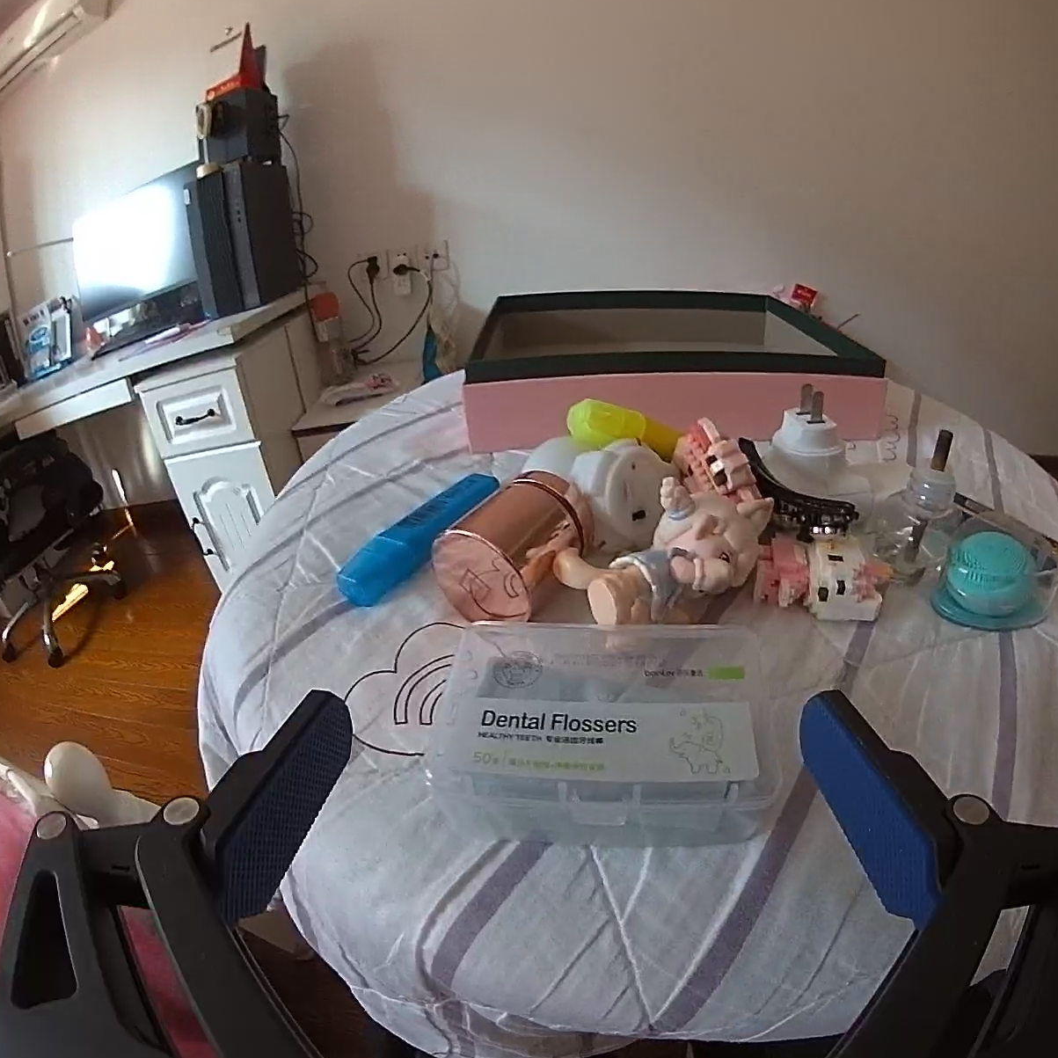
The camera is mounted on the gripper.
- Would the rose-gold metallic cylinder be too wide for fingers opened to 2 cm? (yes/no)
- Yes
- How far should the blue highlighter pen seen at x=400, y=549 move left/right, up/down and forward/back, in the camera's frame, to reach where the rose-gold metallic cylinder seen at x=493, y=565 is? No need to be exact.
- 5 cm to the right / 0 cm down / 4 cm back
